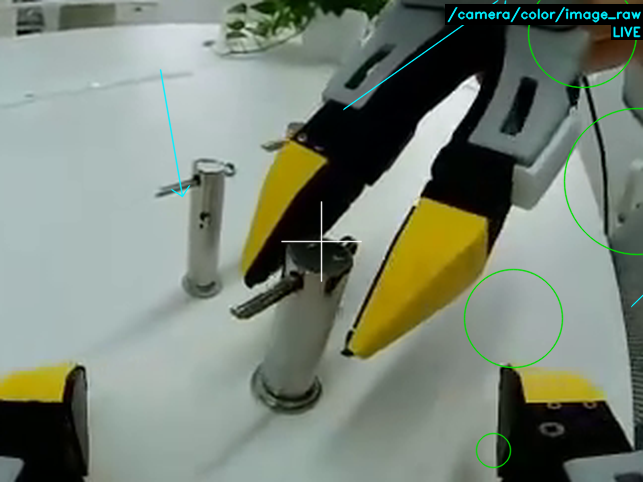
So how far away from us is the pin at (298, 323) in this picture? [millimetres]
I'd say 122 mm.
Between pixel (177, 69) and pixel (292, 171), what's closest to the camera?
Looks like pixel (292, 171).
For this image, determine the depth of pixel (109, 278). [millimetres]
Close to 182 mm.
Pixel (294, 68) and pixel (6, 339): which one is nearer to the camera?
pixel (6, 339)
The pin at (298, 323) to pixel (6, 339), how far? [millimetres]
Somewhere around 121 mm.
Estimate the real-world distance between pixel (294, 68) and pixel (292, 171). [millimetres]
roughly 650 mm
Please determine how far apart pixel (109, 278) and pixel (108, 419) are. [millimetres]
Approximately 79 mm.
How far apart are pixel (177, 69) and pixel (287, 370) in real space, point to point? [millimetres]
Around 557 mm, point to point.
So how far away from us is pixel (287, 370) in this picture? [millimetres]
135 mm.
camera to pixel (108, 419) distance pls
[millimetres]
The camera is 123 mm from pixel (108, 419).
